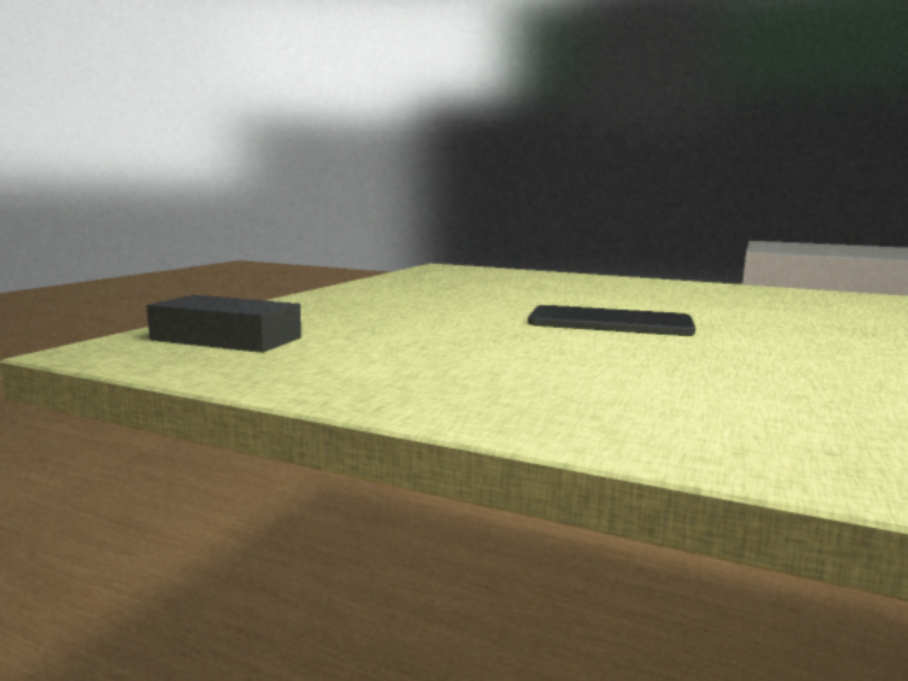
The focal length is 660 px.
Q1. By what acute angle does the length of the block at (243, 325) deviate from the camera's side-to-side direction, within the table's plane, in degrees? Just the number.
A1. 19

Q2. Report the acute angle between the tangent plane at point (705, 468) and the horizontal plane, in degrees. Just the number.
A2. 0

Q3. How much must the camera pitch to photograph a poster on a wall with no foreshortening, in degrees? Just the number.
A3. 13

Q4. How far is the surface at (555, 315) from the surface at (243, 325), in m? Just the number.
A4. 0.267

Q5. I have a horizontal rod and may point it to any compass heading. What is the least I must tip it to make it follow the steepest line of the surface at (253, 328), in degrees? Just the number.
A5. 90

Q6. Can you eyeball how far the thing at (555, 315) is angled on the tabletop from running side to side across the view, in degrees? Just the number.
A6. 15

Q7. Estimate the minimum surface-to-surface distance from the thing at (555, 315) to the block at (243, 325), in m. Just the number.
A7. 0.198

